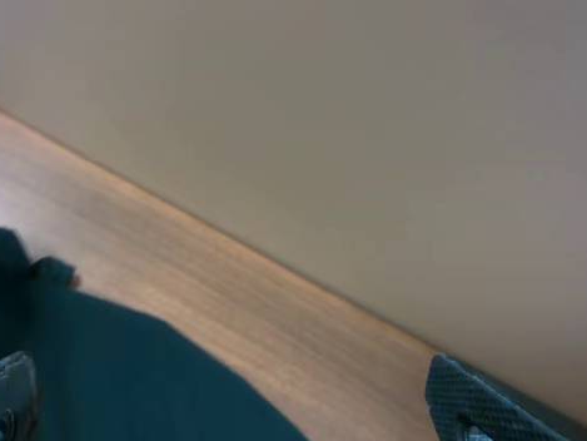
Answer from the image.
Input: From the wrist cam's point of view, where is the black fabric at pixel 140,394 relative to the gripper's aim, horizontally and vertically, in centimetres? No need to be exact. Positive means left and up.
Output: (11, -28)
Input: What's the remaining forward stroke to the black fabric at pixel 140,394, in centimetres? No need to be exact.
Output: 25
